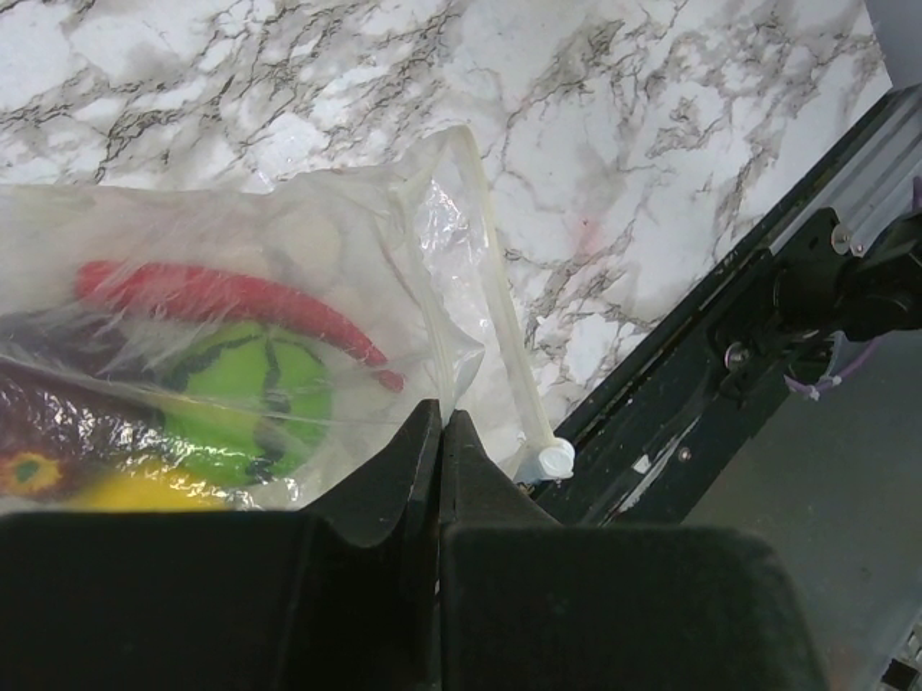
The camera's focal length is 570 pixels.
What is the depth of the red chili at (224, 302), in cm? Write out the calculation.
Physical size ~ 13.9 cm
Opposite edges: (78, 271), (361, 332)
Size in the image = sqrt((361 - 78)**2 + (332 - 271)**2) = 289 px
Depth = focal length * physical size / size in the image = 570 * 13.9 / 289 = 27.4 cm
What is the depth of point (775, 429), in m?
0.526
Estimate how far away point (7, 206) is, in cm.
26.7
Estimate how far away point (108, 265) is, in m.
0.275
